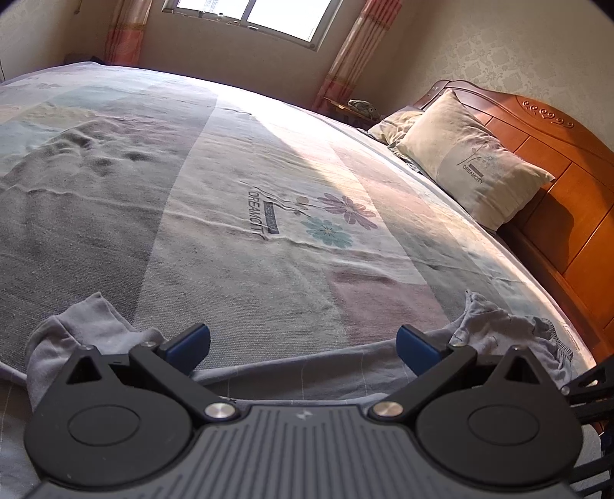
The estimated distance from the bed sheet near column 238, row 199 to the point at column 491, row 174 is 93.4 cm.
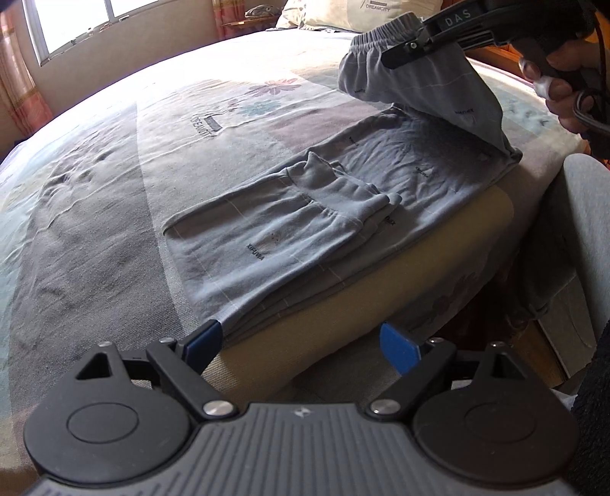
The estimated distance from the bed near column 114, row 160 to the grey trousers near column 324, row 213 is 37.1 cm.
